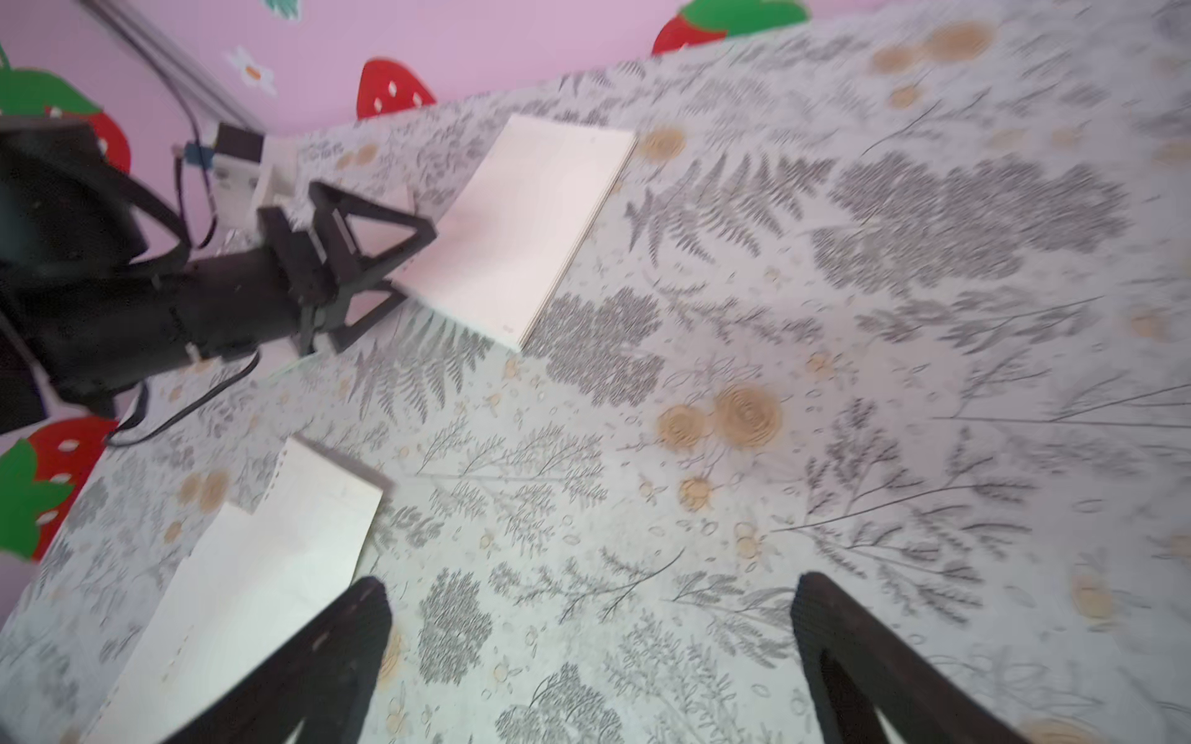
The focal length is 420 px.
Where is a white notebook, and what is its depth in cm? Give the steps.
Position in the image: (486, 274)
Endpoints: (452, 317), (563, 123)
Apparent span = √((563 - 452)² + (317 - 123)²) = 224 px
Real span ≈ 22.0 cm
Distance = focal length · real span / apparent span = 420 · 22.0 / 224 = 41.2 cm
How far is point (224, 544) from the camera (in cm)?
37.8
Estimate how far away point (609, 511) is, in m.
0.269
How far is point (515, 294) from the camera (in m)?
0.367
